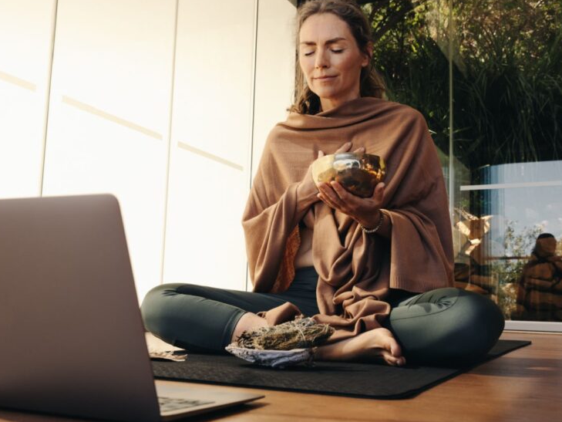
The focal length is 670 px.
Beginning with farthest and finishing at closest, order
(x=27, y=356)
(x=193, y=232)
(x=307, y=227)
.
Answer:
1. (x=193, y=232)
2. (x=307, y=227)
3. (x=27, y=356)

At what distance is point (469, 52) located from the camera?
477cm

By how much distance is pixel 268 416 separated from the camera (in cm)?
94

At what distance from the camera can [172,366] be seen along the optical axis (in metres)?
1.47

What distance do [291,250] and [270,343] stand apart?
0.61 meters

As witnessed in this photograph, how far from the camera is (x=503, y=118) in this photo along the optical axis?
14.8 ft

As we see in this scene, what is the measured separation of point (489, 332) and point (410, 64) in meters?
3.64

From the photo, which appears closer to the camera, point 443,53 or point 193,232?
point 193,232

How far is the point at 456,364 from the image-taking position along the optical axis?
159cm

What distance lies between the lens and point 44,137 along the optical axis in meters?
2.63

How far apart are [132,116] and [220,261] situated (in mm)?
1195

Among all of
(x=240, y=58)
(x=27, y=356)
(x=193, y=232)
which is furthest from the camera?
(x=240, y=58)

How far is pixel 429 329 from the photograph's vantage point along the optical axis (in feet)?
5.08

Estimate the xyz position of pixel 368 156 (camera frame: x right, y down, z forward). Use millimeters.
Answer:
(215, -133, 1652)

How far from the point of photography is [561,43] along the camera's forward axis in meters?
4.47

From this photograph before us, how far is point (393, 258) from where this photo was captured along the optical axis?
177cm

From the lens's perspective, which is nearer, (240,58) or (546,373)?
(546,373)

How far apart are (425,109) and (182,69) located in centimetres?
200

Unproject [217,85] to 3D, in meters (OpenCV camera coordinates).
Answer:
(-0.38, -0.76, 4.04)

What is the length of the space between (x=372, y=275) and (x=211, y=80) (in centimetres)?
242

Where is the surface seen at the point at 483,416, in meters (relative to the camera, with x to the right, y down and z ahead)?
(0.30, 0.30, 0.98)

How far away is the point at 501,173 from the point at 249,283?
1828mm

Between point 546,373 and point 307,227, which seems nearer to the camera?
point 546,373
